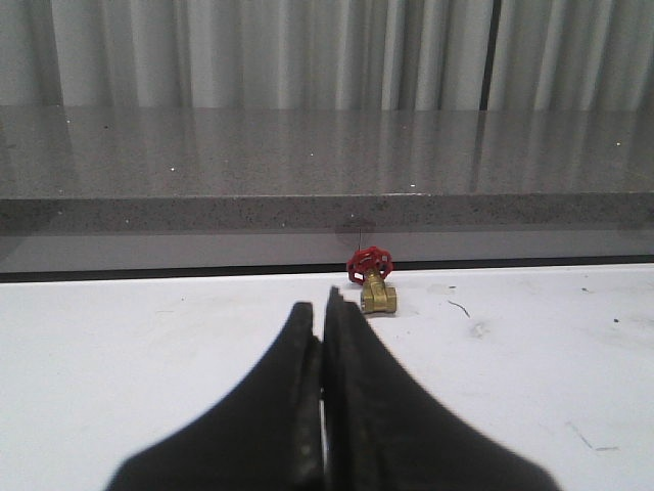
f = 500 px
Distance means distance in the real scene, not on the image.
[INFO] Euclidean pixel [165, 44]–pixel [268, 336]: 861 mm.
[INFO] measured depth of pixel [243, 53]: 1133 mm.
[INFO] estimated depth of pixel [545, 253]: 610 mm.
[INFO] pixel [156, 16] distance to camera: 1072 mm.
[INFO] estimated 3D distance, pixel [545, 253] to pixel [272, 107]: 742 mm.
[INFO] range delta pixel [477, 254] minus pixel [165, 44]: -501 mm.
